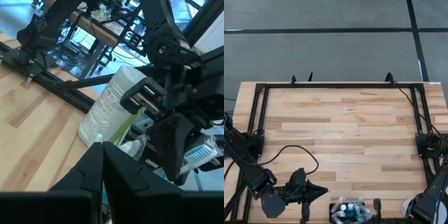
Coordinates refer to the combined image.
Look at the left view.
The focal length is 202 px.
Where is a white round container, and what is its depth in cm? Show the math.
Pixel: (112, 109)
Endpoints: (97, 98), (133, 121)
Apparent span = √((133 − 97)² + (121 − 98)²) = 43 px
Real span ≈ 10.3 cm
Distance = focal length × real span / apparent span = 202 × 10.3 / 43 = 48.4 cm
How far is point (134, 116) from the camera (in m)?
0.473
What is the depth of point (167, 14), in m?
0.350
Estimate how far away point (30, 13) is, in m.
3.870
